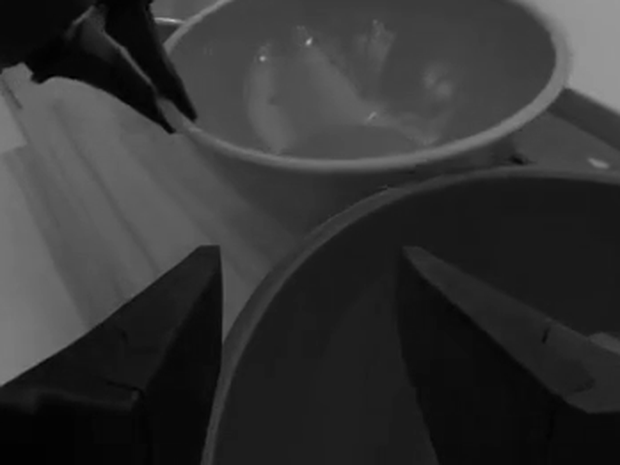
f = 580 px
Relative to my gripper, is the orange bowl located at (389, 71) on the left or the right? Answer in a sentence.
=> It's right for the orange bowl located at (389, 71).
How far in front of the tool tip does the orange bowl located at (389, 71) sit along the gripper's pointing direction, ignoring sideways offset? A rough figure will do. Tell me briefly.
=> Roughly 31 cm.
